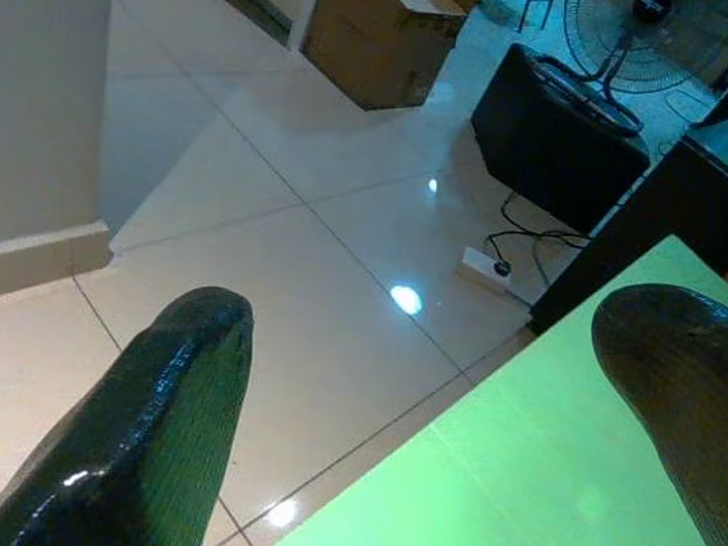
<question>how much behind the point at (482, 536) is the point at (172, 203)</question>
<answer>roughly 78.4 centimetres</answer>
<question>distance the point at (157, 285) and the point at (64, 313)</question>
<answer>roughly 14.3 centimetres</answer>
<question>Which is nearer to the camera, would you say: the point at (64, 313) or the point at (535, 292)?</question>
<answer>the point at (64, 313)</answer>
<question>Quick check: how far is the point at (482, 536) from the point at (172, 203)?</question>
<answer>roughly 93.4 centimetres</answer>
